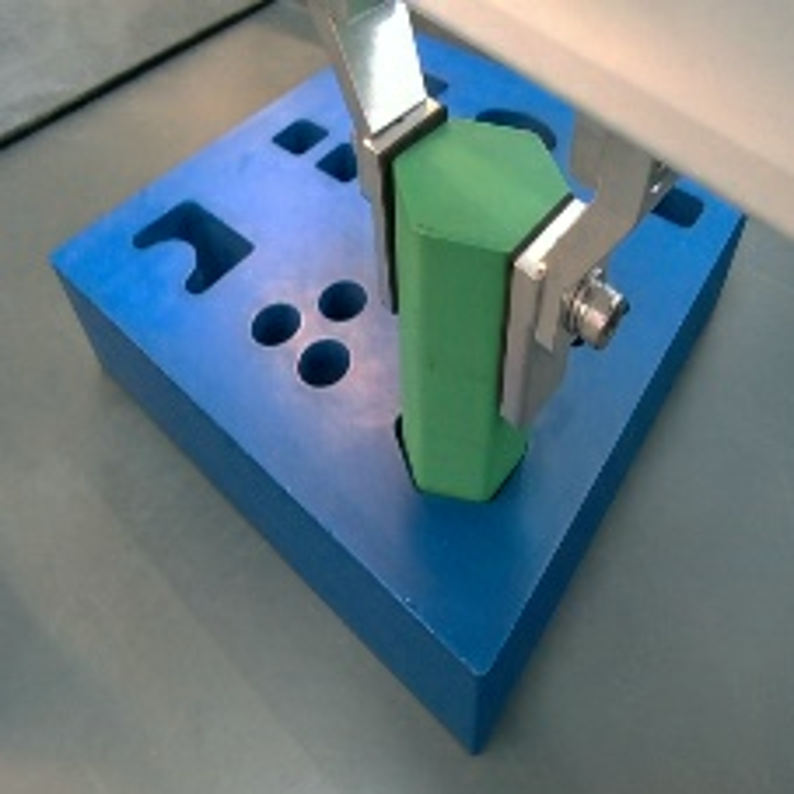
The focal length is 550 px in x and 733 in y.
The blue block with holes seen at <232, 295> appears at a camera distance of 22 cm.
